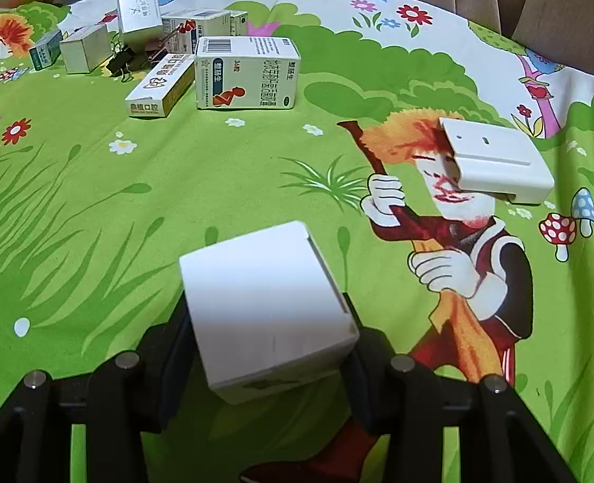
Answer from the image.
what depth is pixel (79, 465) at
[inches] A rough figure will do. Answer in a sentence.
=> The camera is 3 in from pixel (79, 465).
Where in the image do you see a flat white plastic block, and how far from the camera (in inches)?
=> (493, 161), 7 in
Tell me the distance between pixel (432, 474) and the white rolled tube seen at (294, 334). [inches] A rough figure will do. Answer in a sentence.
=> I can't tell, because I don't see any white rolled tube.
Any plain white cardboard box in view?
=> Yes
